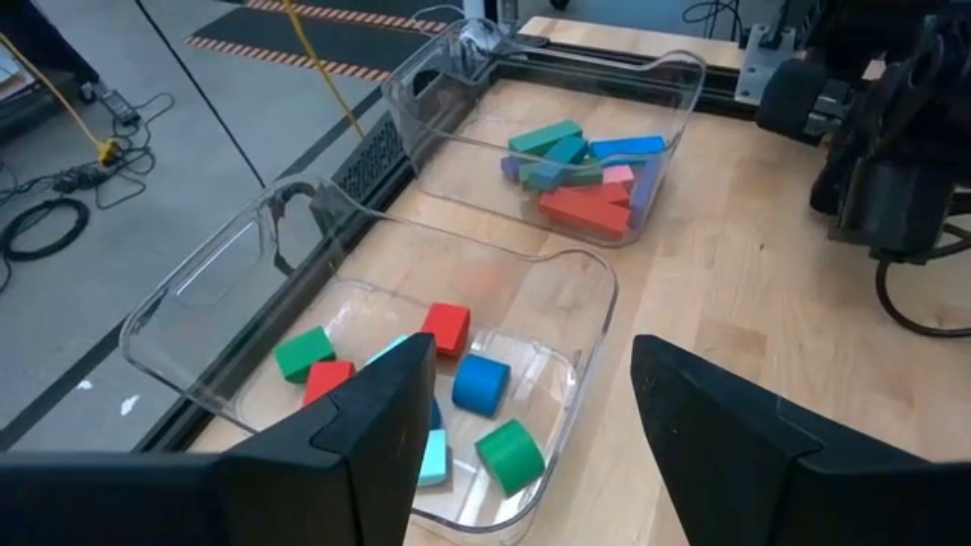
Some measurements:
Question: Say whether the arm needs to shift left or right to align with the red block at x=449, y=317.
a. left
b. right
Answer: a

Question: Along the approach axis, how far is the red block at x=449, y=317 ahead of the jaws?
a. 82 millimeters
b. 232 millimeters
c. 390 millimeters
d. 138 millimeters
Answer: b

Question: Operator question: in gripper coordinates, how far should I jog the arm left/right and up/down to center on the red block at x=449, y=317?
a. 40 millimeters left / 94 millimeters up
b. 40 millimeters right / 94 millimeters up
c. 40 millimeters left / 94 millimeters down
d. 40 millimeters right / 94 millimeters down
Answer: c

